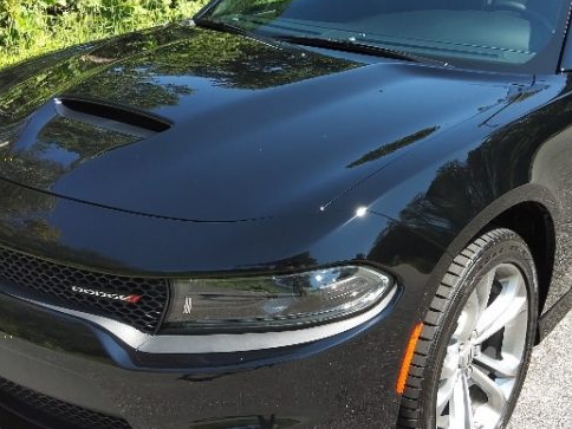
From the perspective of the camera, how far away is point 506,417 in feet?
9.15

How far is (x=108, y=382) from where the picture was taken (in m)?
2.11

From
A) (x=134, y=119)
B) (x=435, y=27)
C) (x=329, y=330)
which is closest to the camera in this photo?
(x=329, y=330)

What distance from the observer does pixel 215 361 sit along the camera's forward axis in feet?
6.75

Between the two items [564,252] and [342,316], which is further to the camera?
[564,252]

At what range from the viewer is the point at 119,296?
2135 mm

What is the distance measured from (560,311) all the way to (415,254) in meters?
1.08

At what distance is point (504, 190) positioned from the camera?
2523 mm

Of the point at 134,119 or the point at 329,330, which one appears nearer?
the point at 329,330

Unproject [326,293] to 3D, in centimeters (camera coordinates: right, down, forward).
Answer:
(10, 19, 212)

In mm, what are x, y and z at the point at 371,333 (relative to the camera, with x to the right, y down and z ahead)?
(206, 285, 2152)

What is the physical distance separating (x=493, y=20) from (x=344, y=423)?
5.68 feet

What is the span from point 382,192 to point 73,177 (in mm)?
806

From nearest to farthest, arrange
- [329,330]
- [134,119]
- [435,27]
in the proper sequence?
[329,330] < [134,119] < [435,27]

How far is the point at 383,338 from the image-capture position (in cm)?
218

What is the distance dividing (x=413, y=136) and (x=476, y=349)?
0.67 m

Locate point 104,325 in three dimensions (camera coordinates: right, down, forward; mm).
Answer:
(-420, 257, 2115)

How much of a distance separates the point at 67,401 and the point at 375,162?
0.98 meters

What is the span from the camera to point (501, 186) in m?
2.52

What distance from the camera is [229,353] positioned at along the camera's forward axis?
2.06 m

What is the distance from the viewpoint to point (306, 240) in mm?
2115

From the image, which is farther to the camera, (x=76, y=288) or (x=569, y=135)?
(x=569, y=135)

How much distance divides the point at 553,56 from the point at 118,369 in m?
1.86
